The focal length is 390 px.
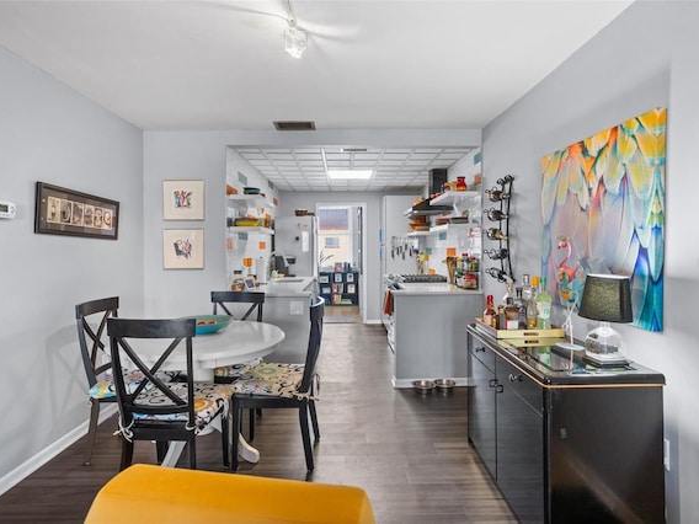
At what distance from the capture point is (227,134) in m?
3.84

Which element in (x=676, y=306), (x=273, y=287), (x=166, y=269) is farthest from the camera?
(x=273, y=287)

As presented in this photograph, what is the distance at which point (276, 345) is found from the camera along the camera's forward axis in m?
2.34

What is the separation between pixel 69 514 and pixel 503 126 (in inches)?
155

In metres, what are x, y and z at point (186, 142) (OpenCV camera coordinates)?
(-1.58, -1.16, 3.80)

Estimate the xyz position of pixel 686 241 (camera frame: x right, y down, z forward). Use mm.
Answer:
(1344, -81, 1584)

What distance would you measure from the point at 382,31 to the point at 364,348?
4.10 m

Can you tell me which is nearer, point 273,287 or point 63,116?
point 63,116

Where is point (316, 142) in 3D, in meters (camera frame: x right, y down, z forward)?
(-0.32, -1.17, 3.85)

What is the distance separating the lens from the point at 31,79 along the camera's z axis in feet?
7.99

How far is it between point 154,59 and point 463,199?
3.32m

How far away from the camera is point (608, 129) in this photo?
1.99 meters

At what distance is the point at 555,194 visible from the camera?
2.49 metres

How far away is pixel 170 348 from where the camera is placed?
1.96m

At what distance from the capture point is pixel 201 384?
2461 mm

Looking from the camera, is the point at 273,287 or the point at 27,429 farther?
the point at 273,287

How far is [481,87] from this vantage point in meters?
2.86

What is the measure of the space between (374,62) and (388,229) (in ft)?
14.4

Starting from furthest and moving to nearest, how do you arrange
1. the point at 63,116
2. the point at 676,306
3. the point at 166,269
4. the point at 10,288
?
the point at 166,269 → the point at 63,116 → the point at 10,288 → the point at 676,306

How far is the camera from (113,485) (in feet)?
3.05

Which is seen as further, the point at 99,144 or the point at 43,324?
the point at 99,144

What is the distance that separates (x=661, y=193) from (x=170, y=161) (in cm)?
379

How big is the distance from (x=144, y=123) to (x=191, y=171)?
0.56m
